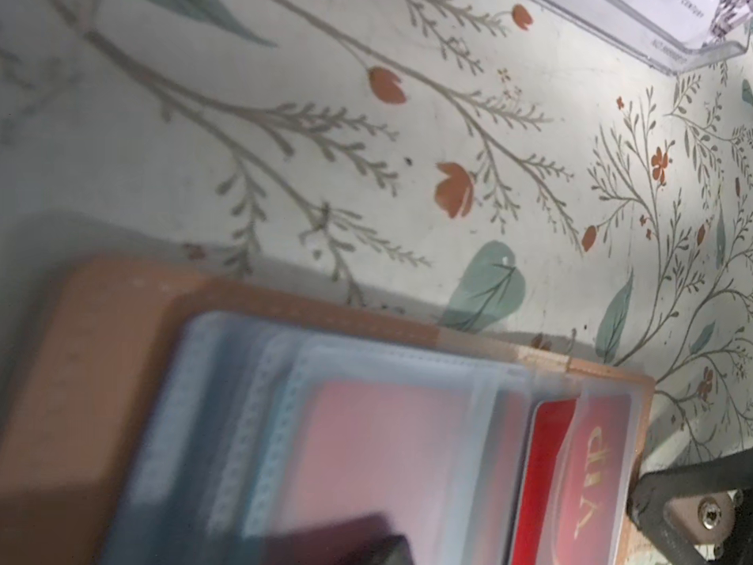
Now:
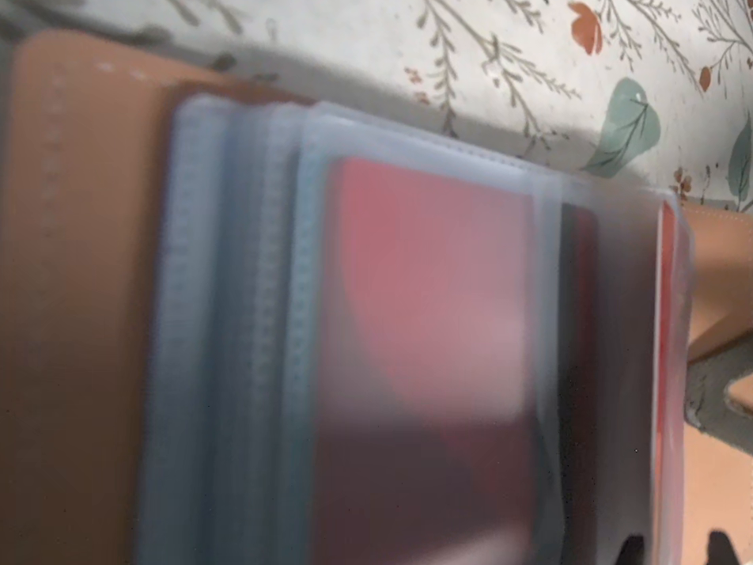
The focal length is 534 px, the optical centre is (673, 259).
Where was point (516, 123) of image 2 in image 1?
[336, 298]
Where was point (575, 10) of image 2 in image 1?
[445, 171]
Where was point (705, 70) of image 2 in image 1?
[591, 229]
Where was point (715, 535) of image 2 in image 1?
moved
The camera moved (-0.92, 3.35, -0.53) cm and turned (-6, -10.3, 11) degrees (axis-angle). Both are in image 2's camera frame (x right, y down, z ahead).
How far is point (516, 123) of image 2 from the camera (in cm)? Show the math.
In image 1: (336, 298)
Lens distortion: small, but non-square pixels can throw off triangulation
Estimated depth ≈ 11.5 cm
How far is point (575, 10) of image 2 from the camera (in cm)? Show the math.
In image 1: (445, 171)
Lens distortion: small, but non-square pixels can throw off triangulation
Estimated depth ≈ 13.0 cm
